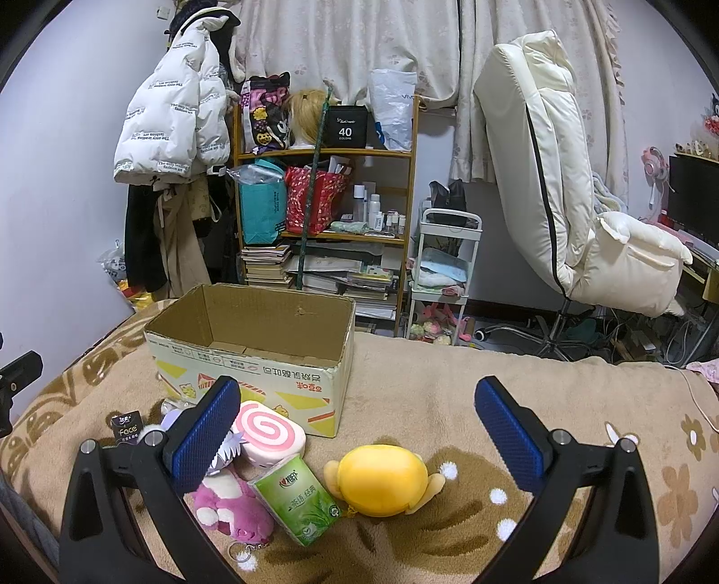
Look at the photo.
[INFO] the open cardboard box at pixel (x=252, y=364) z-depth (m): 0.25
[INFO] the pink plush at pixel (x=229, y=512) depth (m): 0.16
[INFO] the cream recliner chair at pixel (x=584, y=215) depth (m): 0.48
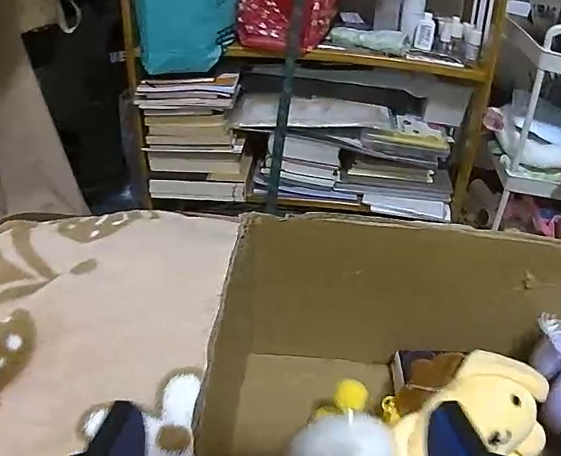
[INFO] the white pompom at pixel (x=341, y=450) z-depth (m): 0.20
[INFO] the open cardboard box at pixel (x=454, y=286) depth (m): 0.27
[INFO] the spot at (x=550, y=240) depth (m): 0.25
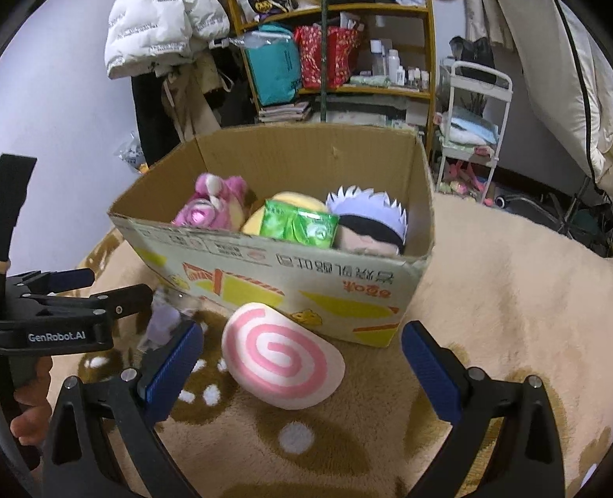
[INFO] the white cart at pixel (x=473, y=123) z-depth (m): 0.57
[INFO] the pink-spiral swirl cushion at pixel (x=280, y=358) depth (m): 0.13
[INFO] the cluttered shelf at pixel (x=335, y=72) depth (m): 0.67
